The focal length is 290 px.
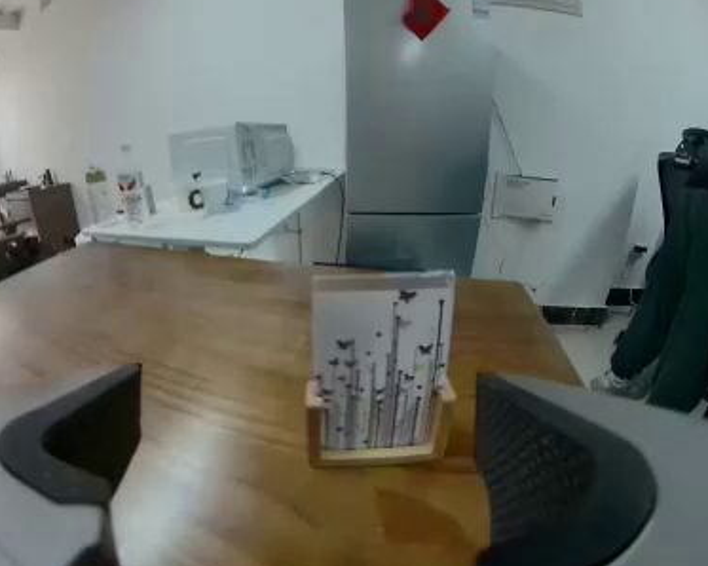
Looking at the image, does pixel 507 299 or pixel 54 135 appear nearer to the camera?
pixel 507 299

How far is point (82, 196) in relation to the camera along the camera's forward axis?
1.911 m

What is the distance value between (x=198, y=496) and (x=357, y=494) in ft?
0.377

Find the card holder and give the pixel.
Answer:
[384, 371]

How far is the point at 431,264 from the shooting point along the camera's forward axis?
1.159 m

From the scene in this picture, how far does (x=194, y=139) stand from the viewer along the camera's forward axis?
77.8cm

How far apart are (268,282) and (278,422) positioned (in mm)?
261

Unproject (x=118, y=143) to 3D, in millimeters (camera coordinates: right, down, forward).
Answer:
(-1846, -1075, 1610)

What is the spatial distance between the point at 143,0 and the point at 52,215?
219.2cm

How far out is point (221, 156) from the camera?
795 mm

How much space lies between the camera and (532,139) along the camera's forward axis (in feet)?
3.850

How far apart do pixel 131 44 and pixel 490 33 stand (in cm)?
229.8

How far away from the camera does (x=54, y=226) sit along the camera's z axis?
6.053ft

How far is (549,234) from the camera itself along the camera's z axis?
1.358 m

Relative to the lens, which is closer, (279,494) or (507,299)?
(279,494)

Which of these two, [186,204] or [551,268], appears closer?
[186,204]

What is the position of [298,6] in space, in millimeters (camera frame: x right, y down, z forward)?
(-233, -1486, 1104)

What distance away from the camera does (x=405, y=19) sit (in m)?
0.715
